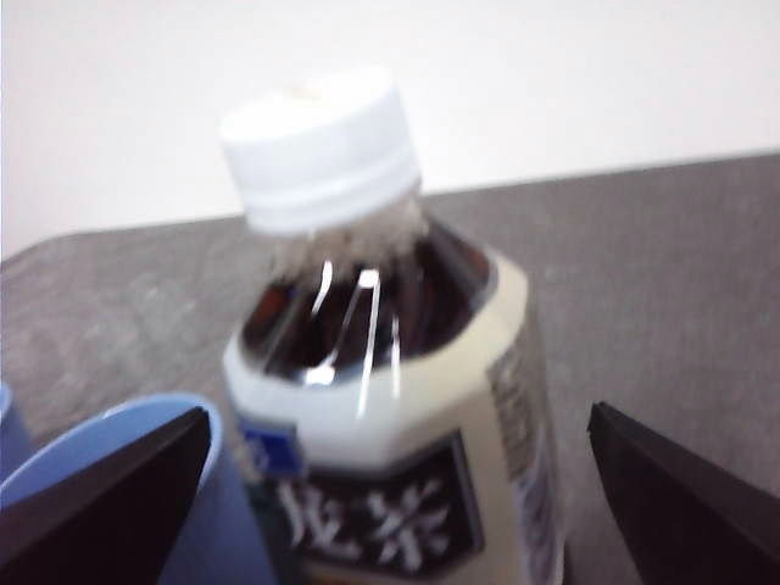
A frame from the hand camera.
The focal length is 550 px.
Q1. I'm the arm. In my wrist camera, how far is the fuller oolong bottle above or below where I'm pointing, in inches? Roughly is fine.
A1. Up: 1 inch.

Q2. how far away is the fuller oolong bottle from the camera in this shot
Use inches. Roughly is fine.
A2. 4 inches.

